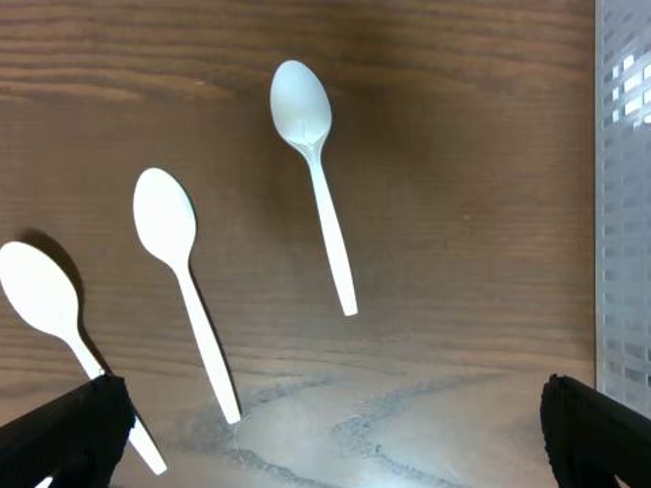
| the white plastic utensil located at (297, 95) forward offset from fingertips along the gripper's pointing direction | 0.226 metres |
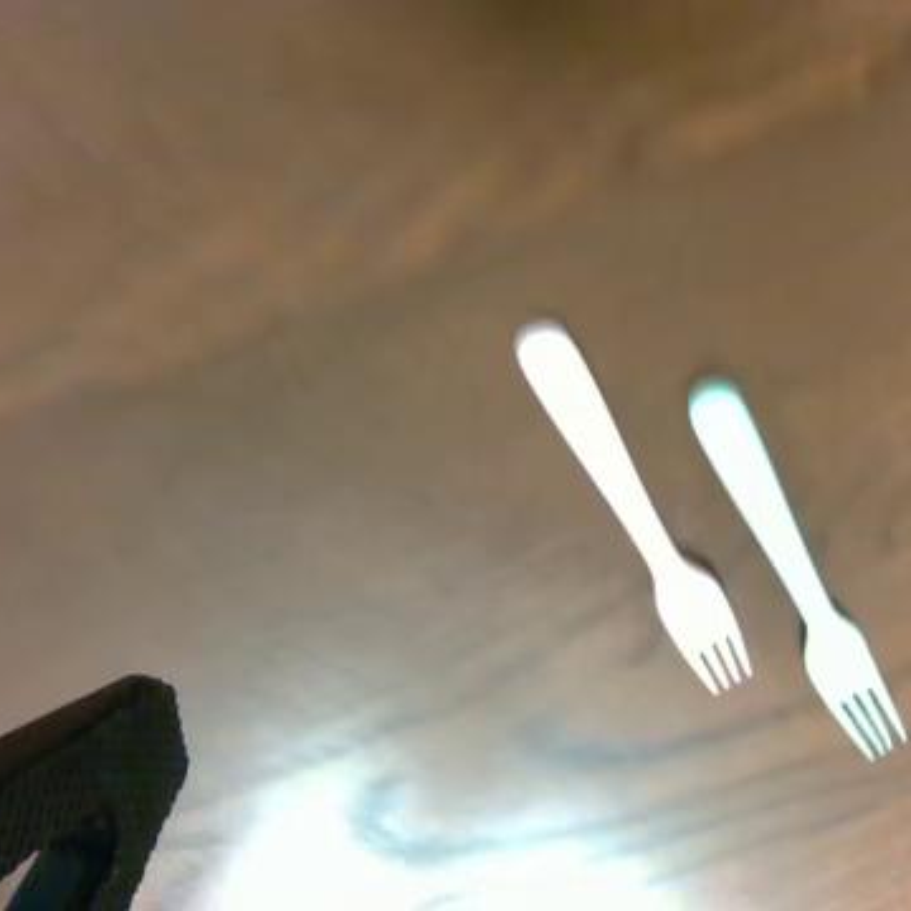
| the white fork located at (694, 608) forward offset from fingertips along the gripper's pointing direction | 0.204 metres |
